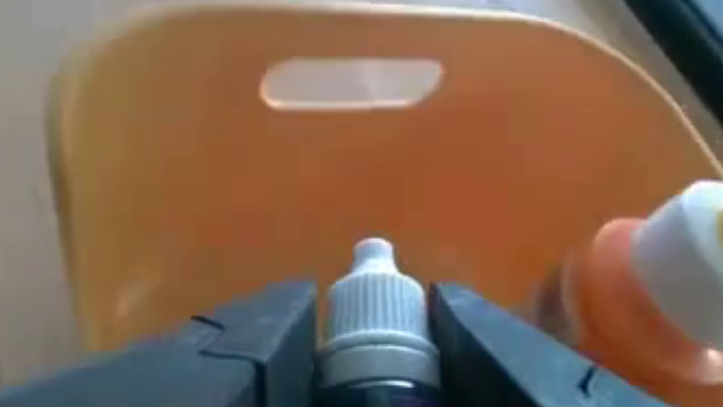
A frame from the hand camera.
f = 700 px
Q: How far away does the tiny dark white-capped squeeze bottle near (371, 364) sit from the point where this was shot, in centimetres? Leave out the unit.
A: 8.9
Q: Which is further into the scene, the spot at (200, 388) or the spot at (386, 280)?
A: spot at (386, 280)
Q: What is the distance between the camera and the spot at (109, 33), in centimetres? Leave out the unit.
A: 11.2
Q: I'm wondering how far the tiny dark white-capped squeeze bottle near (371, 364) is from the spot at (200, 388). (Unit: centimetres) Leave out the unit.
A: 3.2
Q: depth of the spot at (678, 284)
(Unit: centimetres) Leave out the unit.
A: 12.3
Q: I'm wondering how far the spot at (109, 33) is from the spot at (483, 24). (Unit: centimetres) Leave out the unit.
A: 8.6
